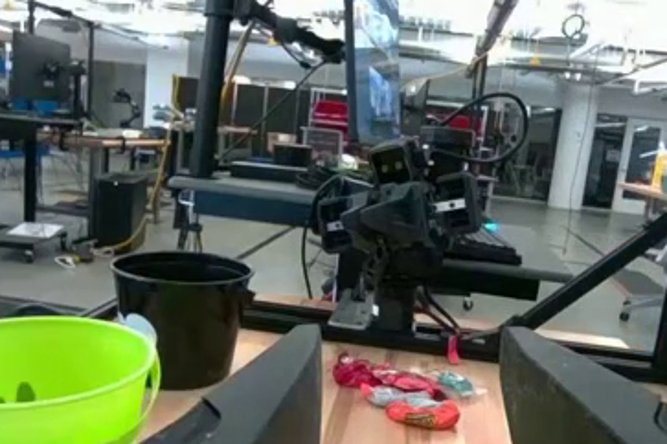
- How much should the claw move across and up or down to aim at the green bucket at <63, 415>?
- Left 169 mm, down 137 mm
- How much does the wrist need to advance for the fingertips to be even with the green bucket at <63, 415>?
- 170 mm
